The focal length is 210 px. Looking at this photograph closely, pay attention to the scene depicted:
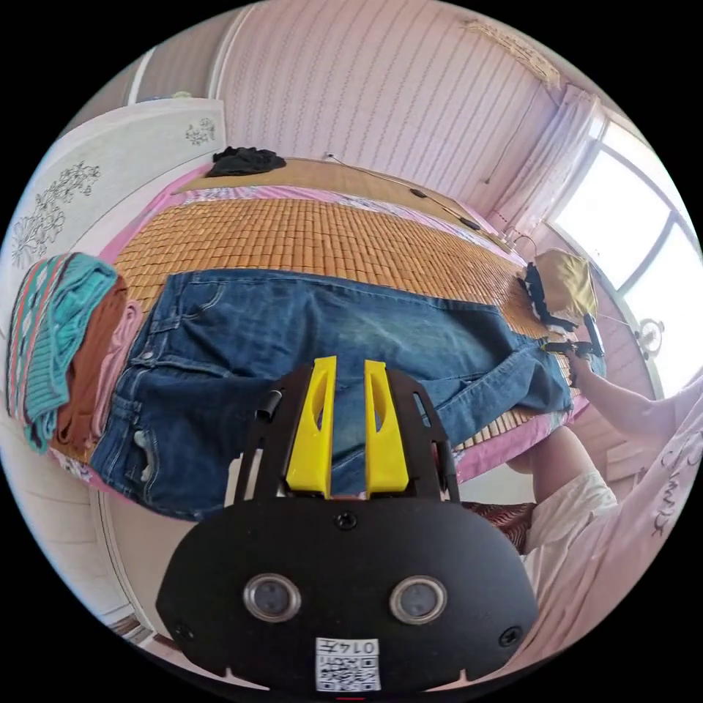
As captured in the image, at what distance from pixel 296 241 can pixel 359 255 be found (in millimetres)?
220

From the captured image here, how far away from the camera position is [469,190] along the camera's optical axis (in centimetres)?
193.9

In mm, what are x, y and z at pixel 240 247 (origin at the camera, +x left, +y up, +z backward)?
(364, 353, -539)

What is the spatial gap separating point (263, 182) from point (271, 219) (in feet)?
2.089

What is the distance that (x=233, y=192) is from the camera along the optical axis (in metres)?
0.774

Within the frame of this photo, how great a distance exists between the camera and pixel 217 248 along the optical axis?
0.518 metres

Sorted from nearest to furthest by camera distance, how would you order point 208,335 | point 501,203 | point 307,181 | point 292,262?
point 208,335, point 292,262, point 307,181, point 501,203

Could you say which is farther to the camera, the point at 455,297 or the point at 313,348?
the point at 455,297

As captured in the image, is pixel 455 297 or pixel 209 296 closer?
pixel 209 296

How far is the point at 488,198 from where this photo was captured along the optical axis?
2003mm

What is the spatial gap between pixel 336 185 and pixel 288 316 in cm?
125.2

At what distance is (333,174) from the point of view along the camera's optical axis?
4.135 ft

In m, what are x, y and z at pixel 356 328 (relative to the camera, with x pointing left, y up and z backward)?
(-0.003, 0.066, -0.439)

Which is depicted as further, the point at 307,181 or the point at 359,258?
the point at 307,181

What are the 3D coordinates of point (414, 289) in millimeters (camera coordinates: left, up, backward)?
(-192, 227, -636)

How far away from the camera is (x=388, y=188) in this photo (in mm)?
1339

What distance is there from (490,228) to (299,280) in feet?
7.754

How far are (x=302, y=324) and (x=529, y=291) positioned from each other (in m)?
1.331

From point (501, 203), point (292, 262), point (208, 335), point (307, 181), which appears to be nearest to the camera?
point (208, 335)

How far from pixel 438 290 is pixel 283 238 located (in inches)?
22.46

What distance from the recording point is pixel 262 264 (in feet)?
1.712

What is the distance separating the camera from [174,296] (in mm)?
362

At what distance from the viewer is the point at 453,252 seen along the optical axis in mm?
921
